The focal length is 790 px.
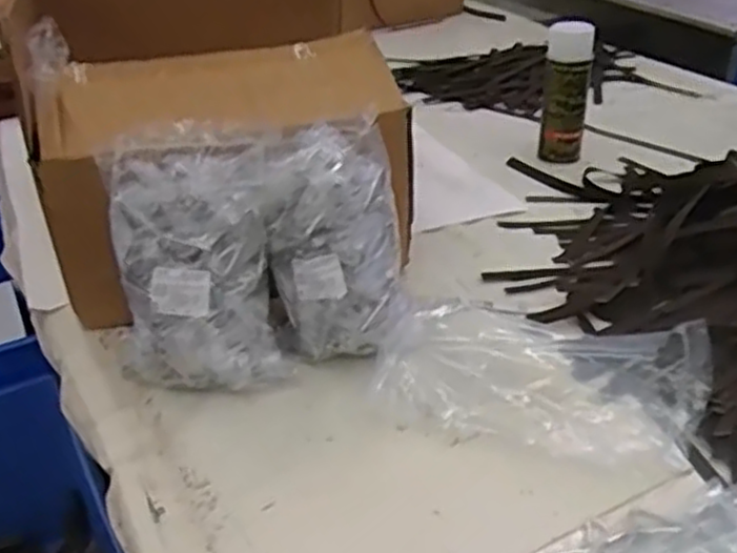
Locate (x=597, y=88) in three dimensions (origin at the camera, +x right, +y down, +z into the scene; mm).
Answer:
(423, -346, 1454)

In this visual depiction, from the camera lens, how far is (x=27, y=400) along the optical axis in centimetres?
137.3

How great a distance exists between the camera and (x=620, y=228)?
3.276ft

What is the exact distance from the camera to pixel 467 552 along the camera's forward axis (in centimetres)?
57.7

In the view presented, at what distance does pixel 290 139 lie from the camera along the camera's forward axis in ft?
2.472

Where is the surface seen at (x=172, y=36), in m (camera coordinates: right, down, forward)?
(-0.256, -0.314, 1.040)

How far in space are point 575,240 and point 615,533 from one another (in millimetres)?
475

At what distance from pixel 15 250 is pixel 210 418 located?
0.473 meters

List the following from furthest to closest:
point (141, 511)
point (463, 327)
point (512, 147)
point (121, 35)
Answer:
point (512, 147) > point (121, 35) > point (463, 327) > point (141, 511)

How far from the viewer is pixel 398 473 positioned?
2.129ft

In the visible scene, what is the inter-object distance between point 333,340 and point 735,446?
36.4 cm

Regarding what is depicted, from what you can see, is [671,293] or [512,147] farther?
[512,147]

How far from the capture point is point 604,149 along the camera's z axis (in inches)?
47.81

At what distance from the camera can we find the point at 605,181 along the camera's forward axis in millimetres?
1112

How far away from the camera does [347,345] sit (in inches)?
29.70

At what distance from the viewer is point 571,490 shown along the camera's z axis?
24.94 inches

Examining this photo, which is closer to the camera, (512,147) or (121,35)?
(121,35)

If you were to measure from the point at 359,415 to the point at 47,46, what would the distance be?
470 millimetres

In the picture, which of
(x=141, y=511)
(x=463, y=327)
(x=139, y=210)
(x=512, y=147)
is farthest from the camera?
(x=512, y=147)

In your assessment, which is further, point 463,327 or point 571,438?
point 463,327

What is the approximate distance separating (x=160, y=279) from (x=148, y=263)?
0.019 m

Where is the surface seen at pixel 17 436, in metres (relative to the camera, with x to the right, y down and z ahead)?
(-0.637, 0.291, 1.431)

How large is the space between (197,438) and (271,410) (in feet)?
0.239
